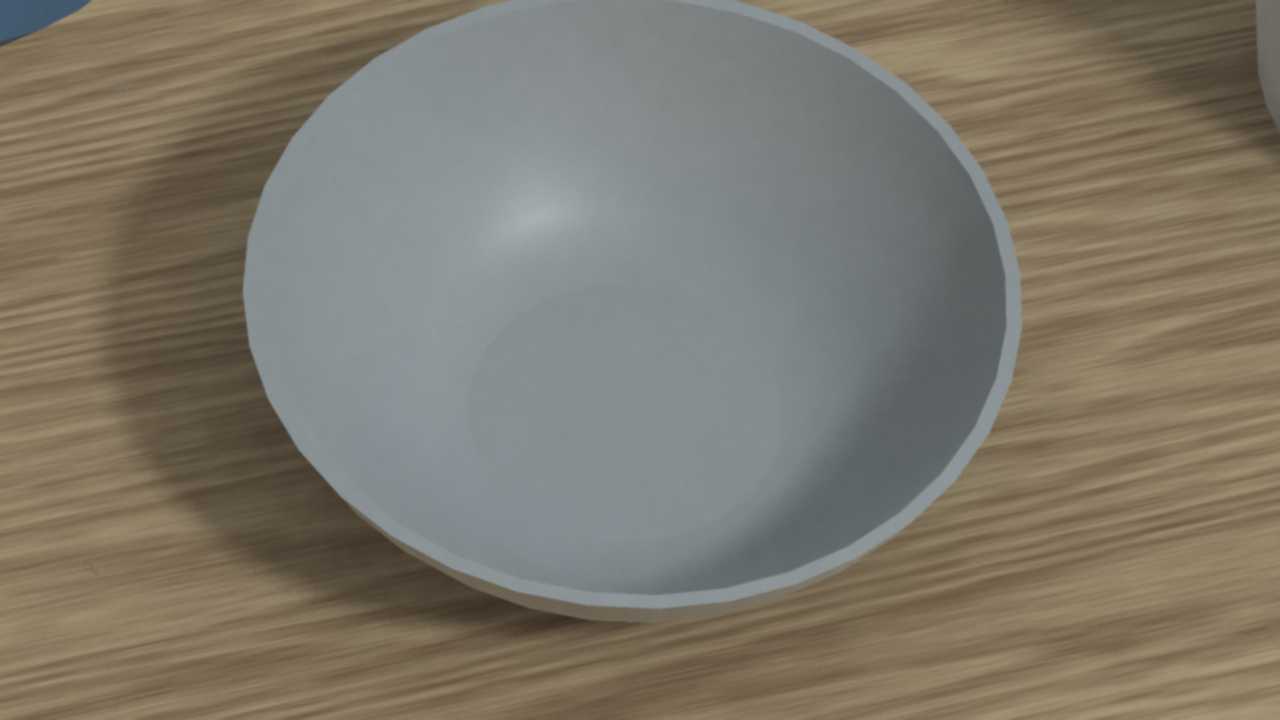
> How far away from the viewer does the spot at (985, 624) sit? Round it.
38 in.
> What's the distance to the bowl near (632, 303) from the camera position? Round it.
39 in.
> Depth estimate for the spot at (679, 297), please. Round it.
39 in.
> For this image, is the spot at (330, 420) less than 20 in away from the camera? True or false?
False.
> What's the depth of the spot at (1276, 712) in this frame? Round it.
37 in.
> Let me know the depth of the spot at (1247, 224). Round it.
40 in.
